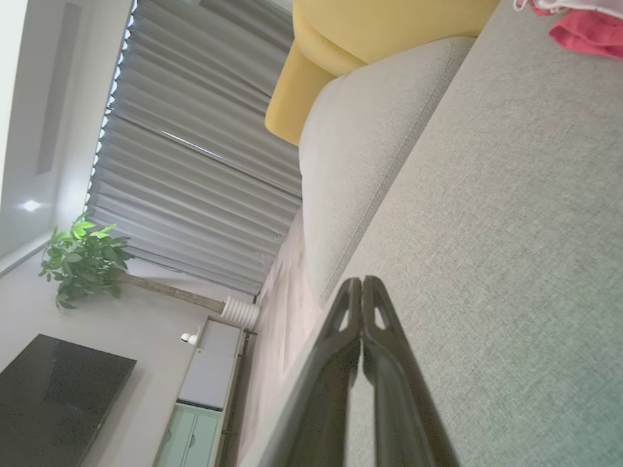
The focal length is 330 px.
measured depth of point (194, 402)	2.33 m
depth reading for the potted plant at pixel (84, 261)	3.24 m
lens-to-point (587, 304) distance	0.12 m
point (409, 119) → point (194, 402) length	2.45 m
